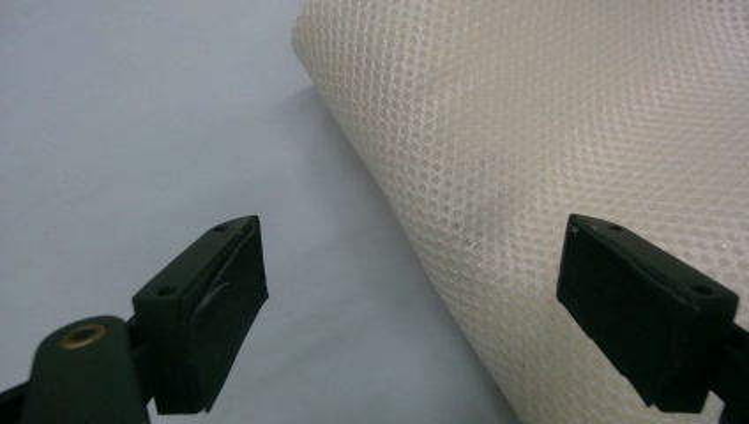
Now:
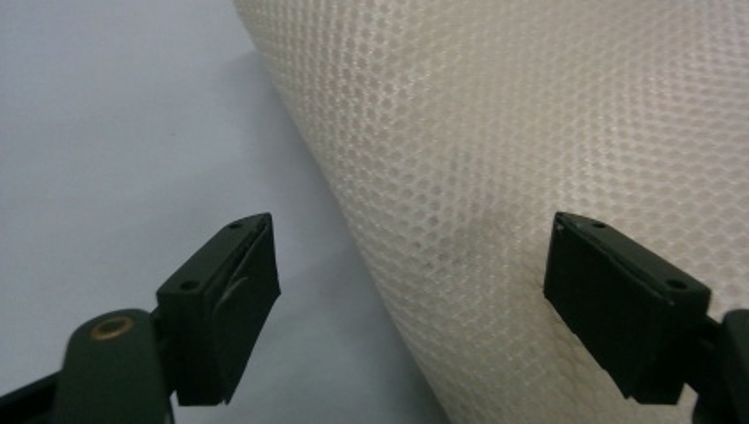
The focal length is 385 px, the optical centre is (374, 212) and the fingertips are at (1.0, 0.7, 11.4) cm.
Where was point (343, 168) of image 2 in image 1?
[391, 166]
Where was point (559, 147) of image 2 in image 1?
[565, 150]
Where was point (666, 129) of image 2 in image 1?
[667, 133]
